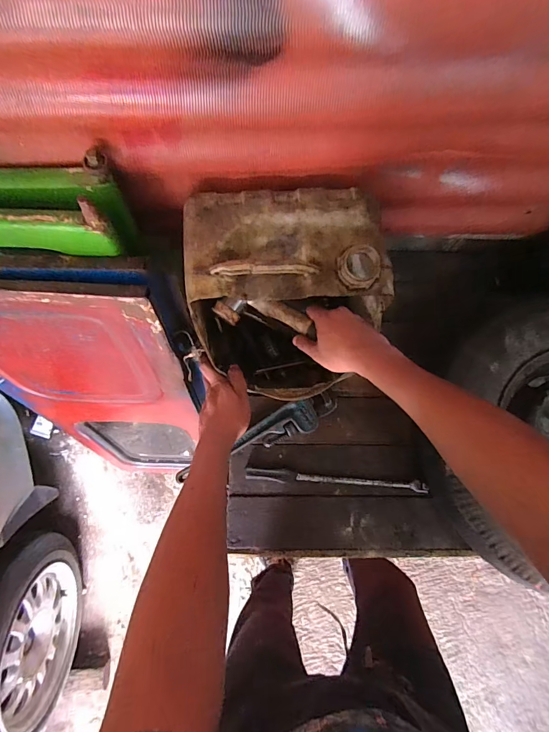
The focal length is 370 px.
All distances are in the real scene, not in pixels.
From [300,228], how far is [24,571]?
1.140 metres

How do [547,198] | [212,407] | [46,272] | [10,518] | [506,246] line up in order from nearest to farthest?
[46,272], [212,407], [547,198], [506,246], [10,518]

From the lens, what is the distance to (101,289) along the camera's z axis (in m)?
0.447

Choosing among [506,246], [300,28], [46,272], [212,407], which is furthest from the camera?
[506,246]

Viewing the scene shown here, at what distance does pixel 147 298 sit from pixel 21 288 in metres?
0.147

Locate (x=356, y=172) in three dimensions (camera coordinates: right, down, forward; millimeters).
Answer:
(112, -265, 513)

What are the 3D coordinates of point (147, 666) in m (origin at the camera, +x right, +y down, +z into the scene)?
(-0.097, 0.229, 0.286)

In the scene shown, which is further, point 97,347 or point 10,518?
point 10,518

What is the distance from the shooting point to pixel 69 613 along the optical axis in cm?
125.8

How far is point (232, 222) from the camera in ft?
1.642

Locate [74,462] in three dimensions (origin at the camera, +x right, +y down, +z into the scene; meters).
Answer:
(-0.753, 0.363, 1.413)

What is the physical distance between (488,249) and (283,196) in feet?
1.659

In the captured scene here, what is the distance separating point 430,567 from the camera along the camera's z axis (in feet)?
4.322

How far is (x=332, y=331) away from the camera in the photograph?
0.497 meters

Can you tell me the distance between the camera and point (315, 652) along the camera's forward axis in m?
1.243

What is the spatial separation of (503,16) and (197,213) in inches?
14.48

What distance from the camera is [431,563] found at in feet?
4.335

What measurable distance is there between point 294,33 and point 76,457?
58.14 inches

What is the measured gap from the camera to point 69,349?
1.879ft

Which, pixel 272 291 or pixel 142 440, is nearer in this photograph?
pixel 272 291

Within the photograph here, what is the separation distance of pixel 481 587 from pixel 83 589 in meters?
1.403

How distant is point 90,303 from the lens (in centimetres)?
45.8

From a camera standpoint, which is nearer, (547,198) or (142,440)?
(547,198)
